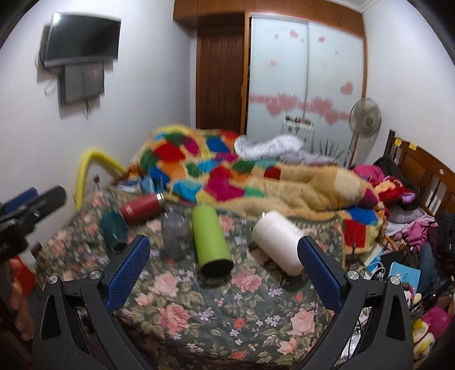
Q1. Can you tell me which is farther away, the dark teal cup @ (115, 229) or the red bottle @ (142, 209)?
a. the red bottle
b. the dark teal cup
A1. a

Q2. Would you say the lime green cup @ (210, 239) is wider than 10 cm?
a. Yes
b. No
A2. b

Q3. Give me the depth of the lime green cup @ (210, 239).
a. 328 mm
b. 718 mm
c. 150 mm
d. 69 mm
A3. a

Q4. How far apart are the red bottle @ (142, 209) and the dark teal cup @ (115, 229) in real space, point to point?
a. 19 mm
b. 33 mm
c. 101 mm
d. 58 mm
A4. c

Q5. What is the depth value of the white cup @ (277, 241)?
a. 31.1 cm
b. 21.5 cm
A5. a

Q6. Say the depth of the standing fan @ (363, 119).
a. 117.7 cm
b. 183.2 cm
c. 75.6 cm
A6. a

